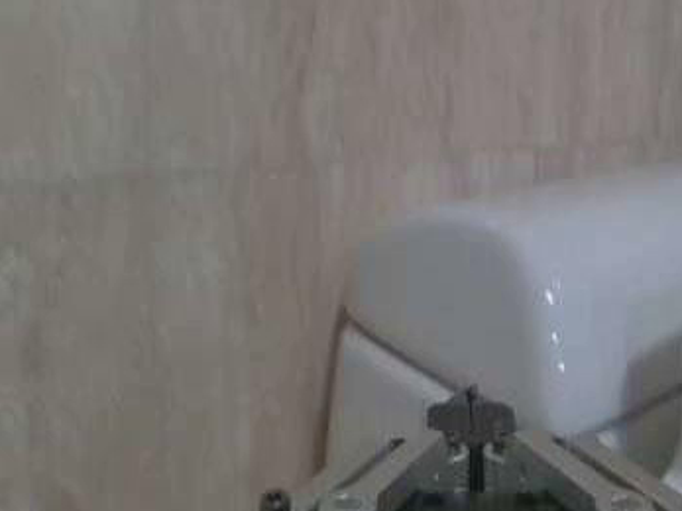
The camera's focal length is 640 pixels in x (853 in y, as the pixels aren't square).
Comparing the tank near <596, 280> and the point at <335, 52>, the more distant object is the point at <335, 52>.
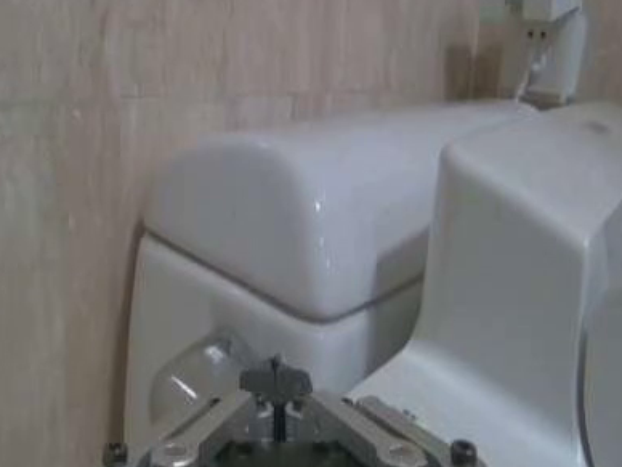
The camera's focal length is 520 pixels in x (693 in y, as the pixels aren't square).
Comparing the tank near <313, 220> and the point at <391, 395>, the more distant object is the tank near <313, 220>.
